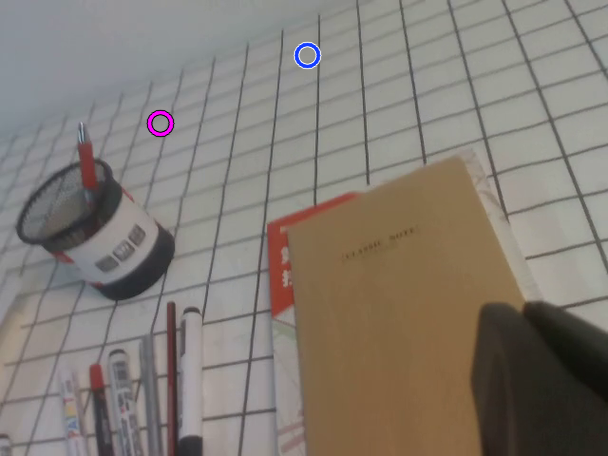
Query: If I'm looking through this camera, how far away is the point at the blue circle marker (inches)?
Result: The depth is 25.0 inches.
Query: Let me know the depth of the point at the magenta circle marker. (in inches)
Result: About 26.8 inches.
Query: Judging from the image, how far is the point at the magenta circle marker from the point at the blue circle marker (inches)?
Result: Estimated: 7.5 inches.
